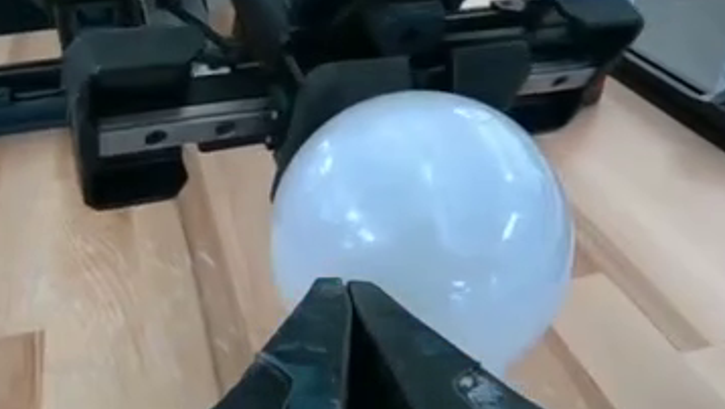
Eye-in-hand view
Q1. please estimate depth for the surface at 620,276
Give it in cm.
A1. About 33 cm.

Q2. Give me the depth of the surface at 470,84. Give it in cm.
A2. 21 cm, roughly.

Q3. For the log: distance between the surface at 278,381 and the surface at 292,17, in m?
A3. 0.15 m or so.

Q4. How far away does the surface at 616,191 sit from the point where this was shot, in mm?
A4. It's roughly 389 mm from the lens.

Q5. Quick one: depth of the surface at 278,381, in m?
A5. Somewhere near 0.07 m.

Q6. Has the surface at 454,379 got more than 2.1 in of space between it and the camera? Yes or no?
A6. yes

